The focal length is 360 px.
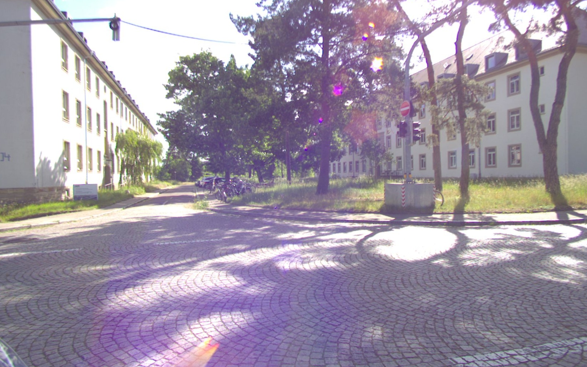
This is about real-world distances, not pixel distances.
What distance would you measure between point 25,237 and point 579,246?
521 inches

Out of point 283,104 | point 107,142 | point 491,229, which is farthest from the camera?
point 107,142

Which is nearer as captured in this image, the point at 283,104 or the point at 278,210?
the point at 278,210

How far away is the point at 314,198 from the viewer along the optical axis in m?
18.4

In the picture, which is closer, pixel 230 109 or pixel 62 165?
pixel 62 165

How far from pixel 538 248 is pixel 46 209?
20.3 m

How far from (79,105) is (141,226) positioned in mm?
22403

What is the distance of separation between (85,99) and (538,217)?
31843 millimetres

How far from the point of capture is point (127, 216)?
48.9 feet

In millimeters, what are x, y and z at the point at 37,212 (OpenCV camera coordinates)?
(-12760, 1401, 17425)

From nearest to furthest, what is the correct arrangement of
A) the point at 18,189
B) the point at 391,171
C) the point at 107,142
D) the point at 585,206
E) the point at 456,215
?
the point at 456,215, the point at 585,206, the point at 18,189, the point at 107,142, the point at 391,171

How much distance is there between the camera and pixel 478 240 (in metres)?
7.62

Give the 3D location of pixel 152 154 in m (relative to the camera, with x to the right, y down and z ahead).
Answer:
(-15.65, -3.15, 38.96)

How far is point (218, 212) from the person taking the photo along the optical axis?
16310 millimetres

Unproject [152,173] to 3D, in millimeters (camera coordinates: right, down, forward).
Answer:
(-16512, -1196, 41285)

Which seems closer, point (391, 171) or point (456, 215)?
point (456, 215)

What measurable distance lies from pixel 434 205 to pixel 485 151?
30606 mm

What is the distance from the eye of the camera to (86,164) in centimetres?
2931

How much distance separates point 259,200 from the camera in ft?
61.6

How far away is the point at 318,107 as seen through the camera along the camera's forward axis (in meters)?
16.7

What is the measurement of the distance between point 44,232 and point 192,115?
1954 cm

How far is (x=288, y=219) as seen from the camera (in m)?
13.2

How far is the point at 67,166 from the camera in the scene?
25556 millimetres
